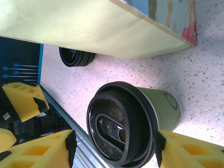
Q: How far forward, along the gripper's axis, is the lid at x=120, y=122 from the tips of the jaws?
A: 26 millimeters
